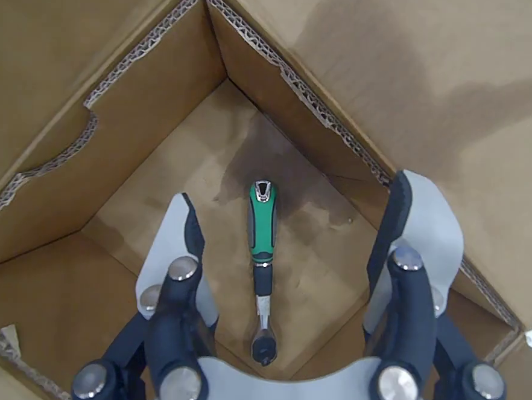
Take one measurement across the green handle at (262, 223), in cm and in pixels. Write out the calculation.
True size ≈ 8.3 cm
Edge pixels: (262, 180), (262, 263)
Size in pixels = 263 - 180 = 83 px
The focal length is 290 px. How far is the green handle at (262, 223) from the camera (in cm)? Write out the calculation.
Distance = focal length * true size / size in pixels = 290 * 8.3 / 83 = 29.0 cm
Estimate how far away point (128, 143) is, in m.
0.225
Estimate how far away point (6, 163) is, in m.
0.141
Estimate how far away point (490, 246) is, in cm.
17.1
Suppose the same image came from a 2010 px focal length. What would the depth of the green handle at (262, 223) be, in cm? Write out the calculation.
Distance = focal length * true size / size in pixels = 2010 * 8.3 / 83 = 201.0 cm
